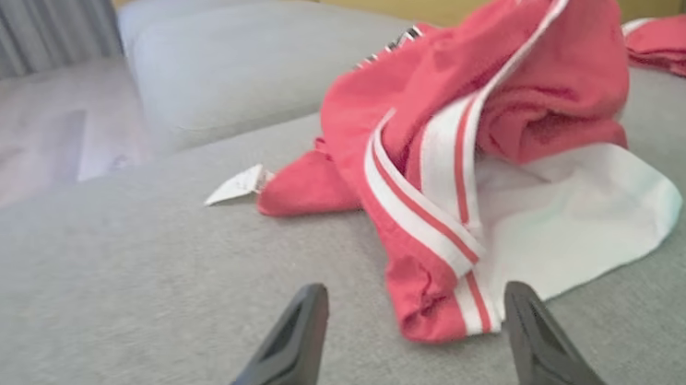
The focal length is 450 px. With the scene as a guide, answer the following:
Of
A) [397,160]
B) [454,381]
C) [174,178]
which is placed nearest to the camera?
[454,381]

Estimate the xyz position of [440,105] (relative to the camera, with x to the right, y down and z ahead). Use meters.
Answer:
(0.040, -0.035, 0.186)

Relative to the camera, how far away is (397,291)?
0.172m

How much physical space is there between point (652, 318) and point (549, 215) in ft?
0.242

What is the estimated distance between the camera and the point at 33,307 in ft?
0.738

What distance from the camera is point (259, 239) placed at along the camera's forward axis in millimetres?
241

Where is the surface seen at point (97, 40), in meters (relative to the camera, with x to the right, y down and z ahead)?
(-1.577, -0.974, 3.318)

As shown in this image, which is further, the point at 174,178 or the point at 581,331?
the point at 174,178

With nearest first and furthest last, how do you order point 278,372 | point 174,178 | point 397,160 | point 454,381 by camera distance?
point 278,372 → point 454,381 → point 397,160 → point 174,178

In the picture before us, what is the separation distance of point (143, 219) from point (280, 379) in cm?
23.3

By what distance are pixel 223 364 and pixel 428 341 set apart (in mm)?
79

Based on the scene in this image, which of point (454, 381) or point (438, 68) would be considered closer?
point (454, 381)

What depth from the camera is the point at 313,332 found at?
0.296 ft

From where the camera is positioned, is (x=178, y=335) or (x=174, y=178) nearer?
(x=178, y=335)

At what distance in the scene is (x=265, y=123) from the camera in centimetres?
61.6

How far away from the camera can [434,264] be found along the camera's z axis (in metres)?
0.169

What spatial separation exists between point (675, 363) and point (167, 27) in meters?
1.365

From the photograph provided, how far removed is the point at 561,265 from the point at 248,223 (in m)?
0.164

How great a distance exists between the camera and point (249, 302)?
0.200 metres

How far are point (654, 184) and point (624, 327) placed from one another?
0.077m

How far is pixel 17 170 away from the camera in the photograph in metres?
1.611

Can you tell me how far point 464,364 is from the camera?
0.155 meters

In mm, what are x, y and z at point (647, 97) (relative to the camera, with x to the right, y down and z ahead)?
(246, -80, 345)
